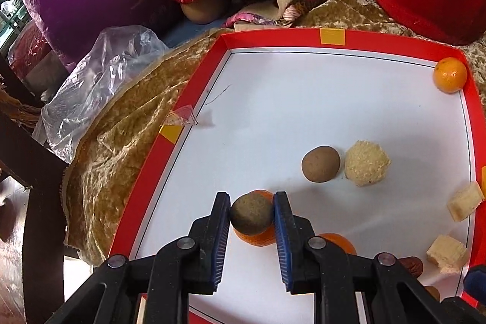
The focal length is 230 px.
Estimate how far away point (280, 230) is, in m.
0.087
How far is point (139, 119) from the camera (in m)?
0.233
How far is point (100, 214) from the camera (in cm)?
20.2
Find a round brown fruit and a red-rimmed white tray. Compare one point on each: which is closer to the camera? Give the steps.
Round brown fruit: pixel (321, 162), depth ~ 14.3 cm
Red-rimmed white tray: pixel (267, 95), depth ~ 21.0 cm
Compare the depths: 14.3 < 21.0
Closer to the camera: round brown fruit
